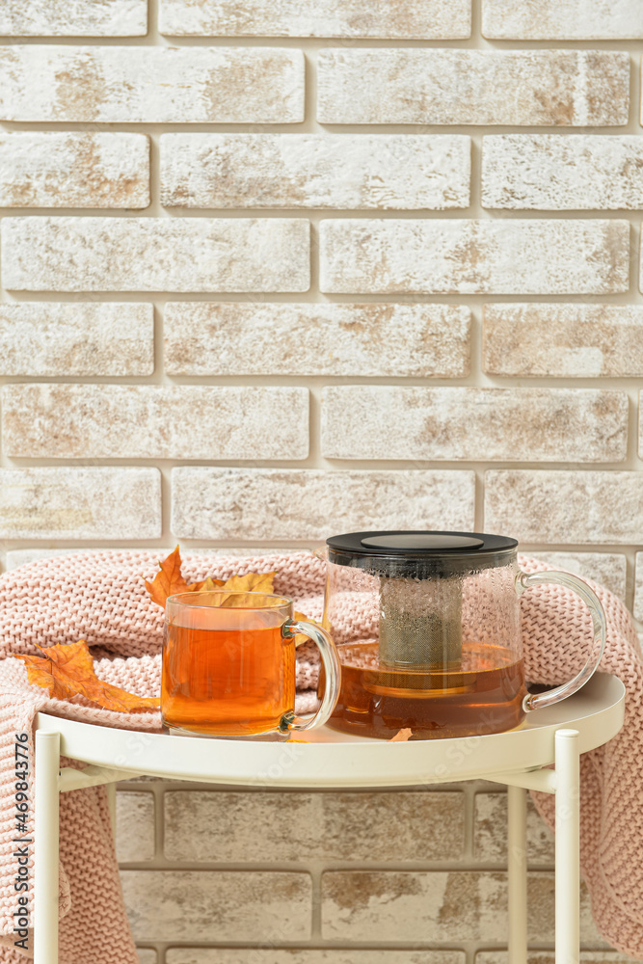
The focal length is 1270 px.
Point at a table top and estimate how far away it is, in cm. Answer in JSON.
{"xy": [349, 750], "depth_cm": 84.9}
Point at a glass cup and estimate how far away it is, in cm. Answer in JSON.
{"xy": [238, 665], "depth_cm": 88.7}
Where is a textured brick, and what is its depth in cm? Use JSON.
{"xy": [473, 88], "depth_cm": 119.4}
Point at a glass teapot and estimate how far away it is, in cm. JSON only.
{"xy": [436, 633], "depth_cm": 92.1}
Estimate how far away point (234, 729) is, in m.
0.890
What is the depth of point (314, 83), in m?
1.196
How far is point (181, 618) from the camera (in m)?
0.906
